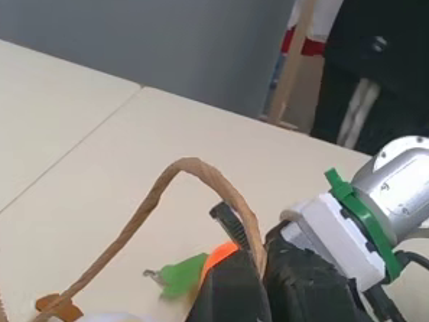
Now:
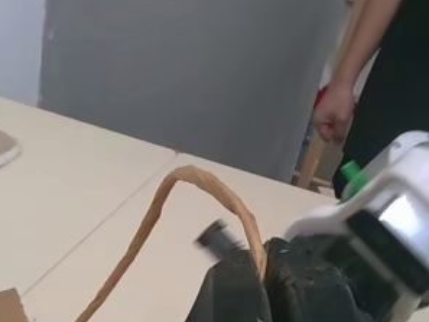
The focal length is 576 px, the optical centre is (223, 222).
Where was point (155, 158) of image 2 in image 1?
[118, 92]
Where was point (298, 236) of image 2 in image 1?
moved
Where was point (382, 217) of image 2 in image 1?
moved
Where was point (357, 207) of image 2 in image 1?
moved
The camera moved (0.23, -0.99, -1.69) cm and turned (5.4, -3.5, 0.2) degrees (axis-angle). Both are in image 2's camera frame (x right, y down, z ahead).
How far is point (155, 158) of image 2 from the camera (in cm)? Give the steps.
In image 1: (118, 92)
Lens distortion: small
With the camera's turn undone = (118, 92) rotated by (-5.4, 3.5, -0.2) degrees = (155, 149)
Parallax in y = 149 - 158 = -9 px, too small to triangulate
Depth by eye ≈ 71.1 cm
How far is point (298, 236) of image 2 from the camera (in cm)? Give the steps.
In image 1: it moved, so can't triangulate
Depth by eye ≈ 22.5 cm
